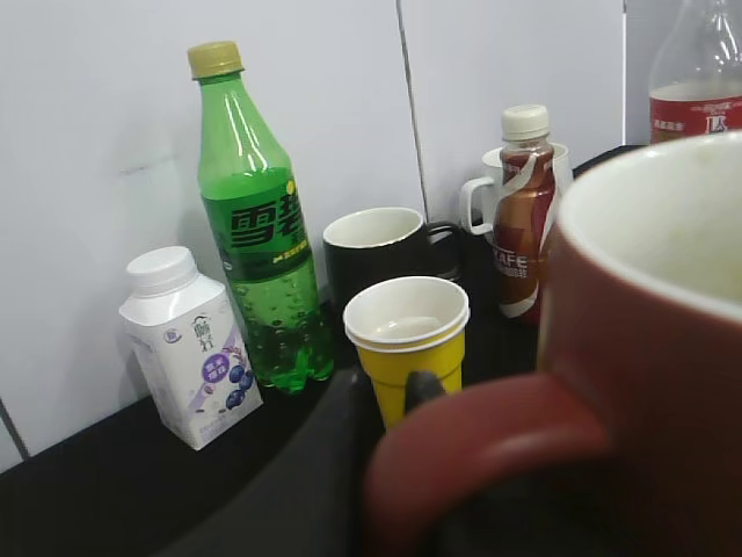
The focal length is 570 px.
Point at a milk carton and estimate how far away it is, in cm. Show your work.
Pixel: (187, 344)
Endpoints: (153, 251), (221, 433)
Size in the image = √((221 − 153)² + (433 − 251)²) = 194 px
Real size ≈ 12.6 cm
Distance from the camera = focal length × real size ÷ size in the image = 570 × 12.6 ÷ 194 = 37.0 cm
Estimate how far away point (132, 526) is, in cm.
32.1
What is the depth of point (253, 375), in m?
0.394
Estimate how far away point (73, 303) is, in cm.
38.9
